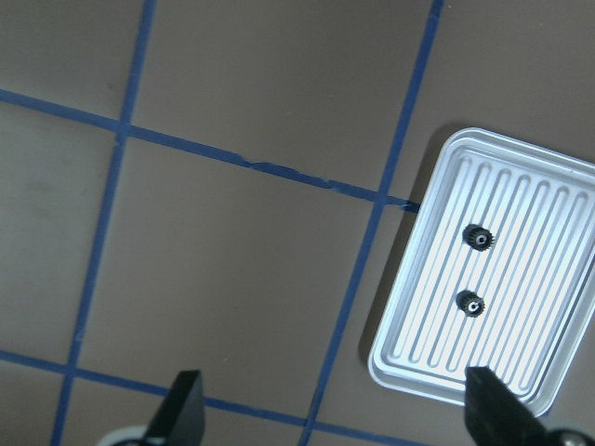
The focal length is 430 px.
closer: the point at (62, 418) or the point at (131, 19)	the point at (131, 19)
the point at (444, 98) depth value	40.0 cm
the point at (170, 366) observed depth	43.7 cm
camera-to-point at (512, 313) distance	44.3 cm
